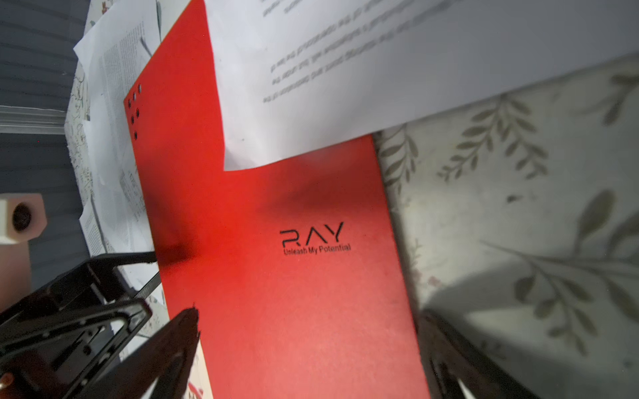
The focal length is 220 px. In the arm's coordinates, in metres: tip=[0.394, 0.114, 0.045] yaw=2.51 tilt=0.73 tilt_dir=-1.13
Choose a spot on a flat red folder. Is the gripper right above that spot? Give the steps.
Flat red folder: pixel (276, 311)
Where the gripper would land: (336, 294)
Error right in the image ≈ -0.039 m
Error up in the image ≈ -0.024 m
Image right, in the arm's axes = (cos(yaw), sin(yaw)) = (cos(2.51), sin(2.51)) = (-0.807, 0.590)
Image up, in the arm's axes = (-sin(yaw), cos(yaw)) = (-0.590, -0.807)
Move = error right · image right + error up · image up = -0.039 · (-0.807, 0.590) + (-0.024) · (-0.590, -0.807) = (0.046, -0.004) m
Goal = tip + move = (0.394, 0.114) + (0.046, -0.004) = (0.440, 0.110) m
Length of the move = √(0.046² + (-0.004)²) = 0.046 m
Lined up (within 0.02 m)? 0.046 ≥ 0.02, so no
